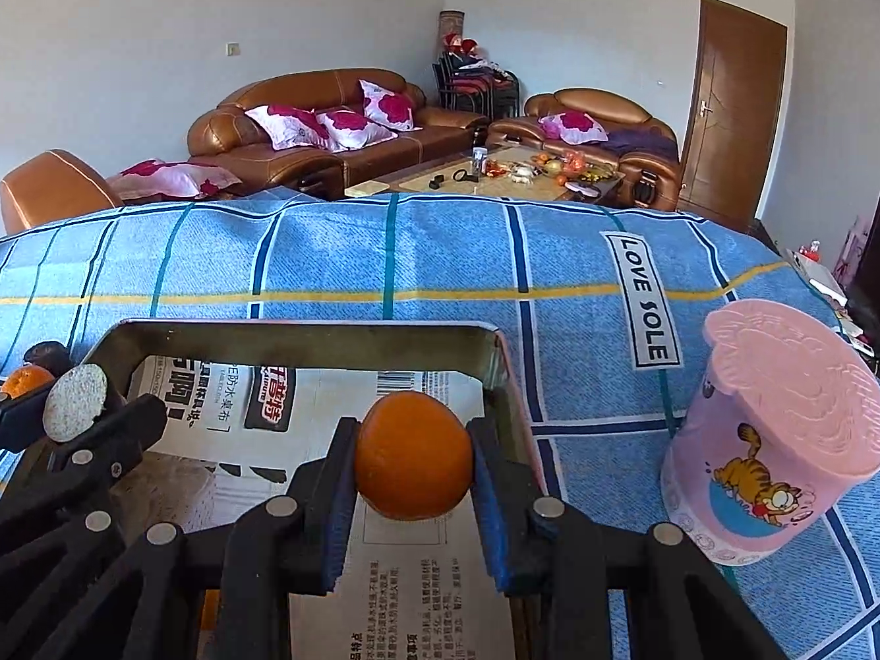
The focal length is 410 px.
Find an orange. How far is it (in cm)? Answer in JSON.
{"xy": [414, 448], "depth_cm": 9.8}
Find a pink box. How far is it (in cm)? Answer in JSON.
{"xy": [736, 496], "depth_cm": 10.2}
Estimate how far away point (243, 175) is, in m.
1.677
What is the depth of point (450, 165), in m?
1.690
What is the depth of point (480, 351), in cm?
18.8
